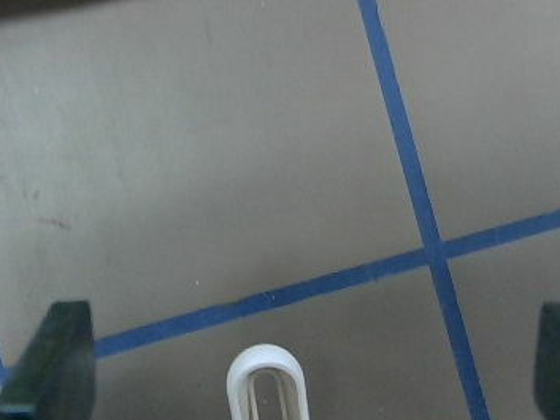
- depth reading for the surface at <156, 374>: 373 millimetres
- the surface at <46, 390> depth: 113 millimetres
- straight-line distance the surface at <175, 314> to the surface at <3, 135>: 124 millimetres
- the surface at <59, 390> compared to the surface at <3, 135>, nearer: the surface at <59, 390>
- the surface at <516, 73> z-depth: 383 millimetres
